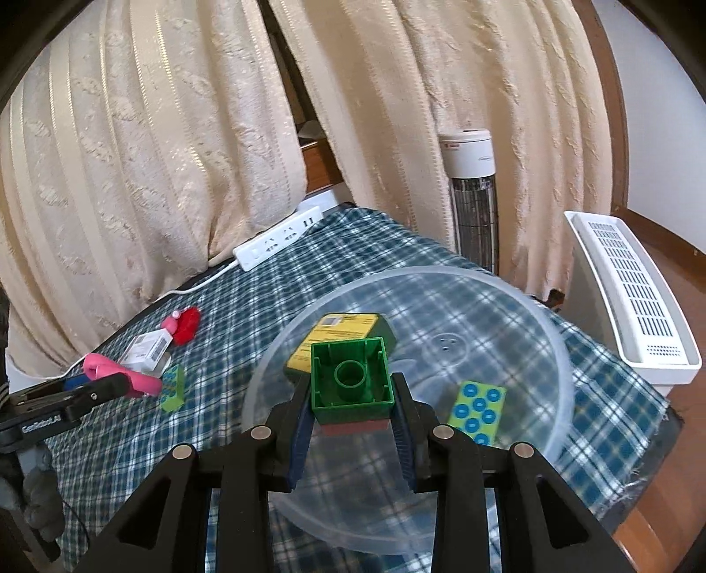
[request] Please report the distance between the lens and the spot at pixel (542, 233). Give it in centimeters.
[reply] Approximately 82.1 cm.
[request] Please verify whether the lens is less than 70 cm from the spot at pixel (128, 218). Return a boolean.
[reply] True
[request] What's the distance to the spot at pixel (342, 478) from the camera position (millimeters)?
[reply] I'd estimate 152 mm.
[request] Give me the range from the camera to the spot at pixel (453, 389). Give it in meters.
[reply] About 0.179 m.
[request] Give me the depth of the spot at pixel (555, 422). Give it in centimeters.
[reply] Looks like 10.4 cm.
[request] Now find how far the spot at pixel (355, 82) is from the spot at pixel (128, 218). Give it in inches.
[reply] Around 21.6 in, point to point.
